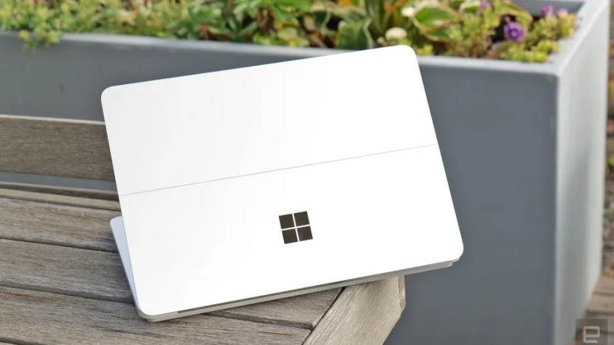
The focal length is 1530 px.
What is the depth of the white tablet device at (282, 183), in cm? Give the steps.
Edges: (119, 206), (439, 147)
Real size ≈ 32.0 cm
Size in pixels = √((439 - 119)² + (206 - 147)²) = 325 px
Depth = focal length · real size / size in pixels = 1530 · 32.0 / 325 = 150.6 cm
